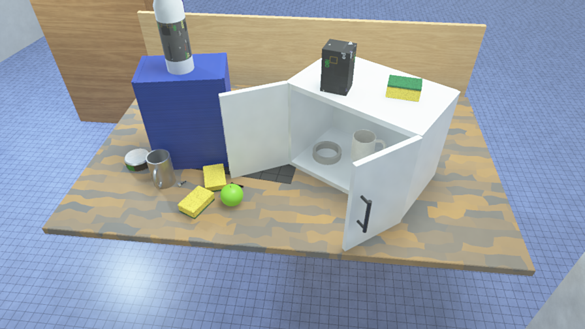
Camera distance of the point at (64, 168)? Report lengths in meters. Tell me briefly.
Approximately 2.41m.

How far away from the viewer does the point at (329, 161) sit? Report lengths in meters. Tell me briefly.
Depth: 1.34m.

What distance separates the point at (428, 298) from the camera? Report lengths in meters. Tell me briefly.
Looks like 1.77m.

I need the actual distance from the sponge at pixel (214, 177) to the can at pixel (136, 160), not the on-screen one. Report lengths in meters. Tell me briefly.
About 0.27m apart.

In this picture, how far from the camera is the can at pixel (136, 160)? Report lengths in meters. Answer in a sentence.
The can at pixel (136, 160) sits about 1.34m away.

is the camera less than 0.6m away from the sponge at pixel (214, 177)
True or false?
false

